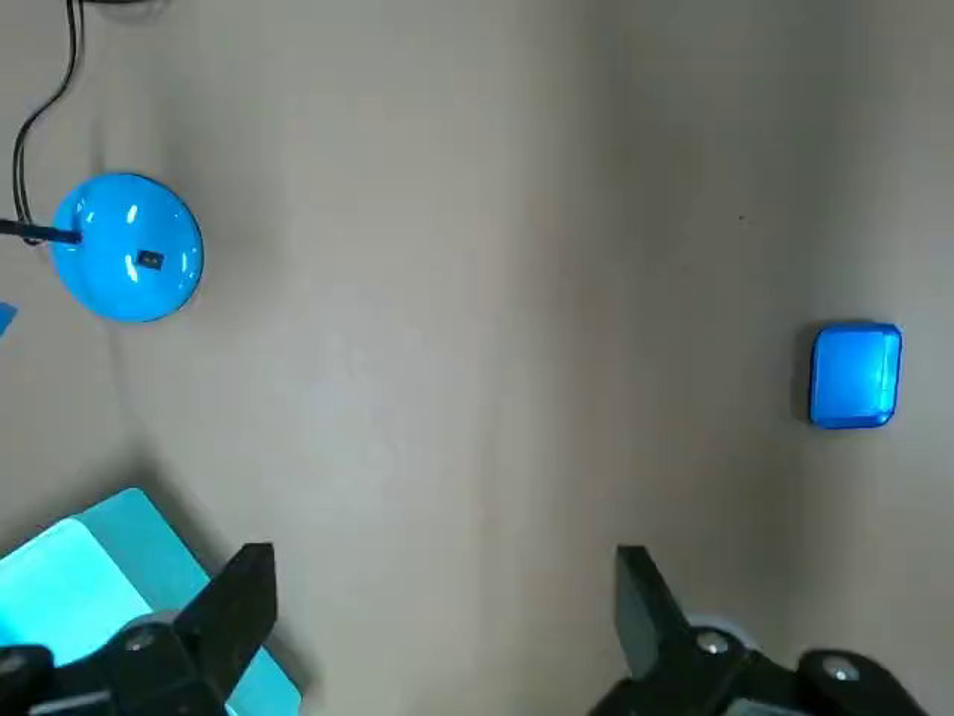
How wide is the blue box at (856, 357) where the fingers would close on it? I need it in m. Round it. Reply in plain English.
Probably around 0.08 meters.

